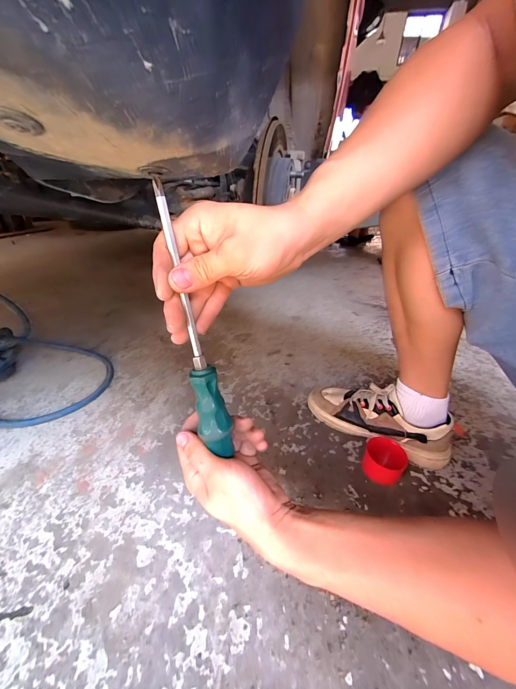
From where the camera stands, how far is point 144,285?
4.219 ft

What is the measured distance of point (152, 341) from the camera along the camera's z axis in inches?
32.86

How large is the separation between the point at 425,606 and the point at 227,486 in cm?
15.4

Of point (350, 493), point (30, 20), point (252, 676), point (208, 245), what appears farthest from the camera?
point (350, 493)

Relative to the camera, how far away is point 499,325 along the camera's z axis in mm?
316

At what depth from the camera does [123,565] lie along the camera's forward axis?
0.343 meters

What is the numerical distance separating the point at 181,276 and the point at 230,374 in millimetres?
516

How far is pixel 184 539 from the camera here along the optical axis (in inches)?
14.68

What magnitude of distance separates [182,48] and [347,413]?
0.539 m

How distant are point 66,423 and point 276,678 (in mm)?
516

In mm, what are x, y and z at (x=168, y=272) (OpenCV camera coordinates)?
(-67, -54, 201)

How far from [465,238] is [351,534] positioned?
1.059ft

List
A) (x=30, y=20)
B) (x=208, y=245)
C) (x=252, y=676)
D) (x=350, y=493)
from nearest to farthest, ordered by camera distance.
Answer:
(x=30, y=20) < (x=208, y=245) < (x=252, y=676) < (x=350, y=493)

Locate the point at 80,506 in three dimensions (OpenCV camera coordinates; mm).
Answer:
(-266, 243, 403)

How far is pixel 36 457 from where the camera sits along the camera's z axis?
0.469 meters

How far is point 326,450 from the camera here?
512mm

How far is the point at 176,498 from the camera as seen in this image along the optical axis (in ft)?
1.373

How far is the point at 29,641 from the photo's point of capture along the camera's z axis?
11.19 inches

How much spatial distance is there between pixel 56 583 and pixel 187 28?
0.522m

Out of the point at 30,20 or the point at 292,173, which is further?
the point at 292,173

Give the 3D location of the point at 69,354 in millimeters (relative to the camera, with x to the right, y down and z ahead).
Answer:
(-518, 26, 738)

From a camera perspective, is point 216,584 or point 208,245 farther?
point 216,584

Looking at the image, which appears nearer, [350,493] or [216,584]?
[216,584]
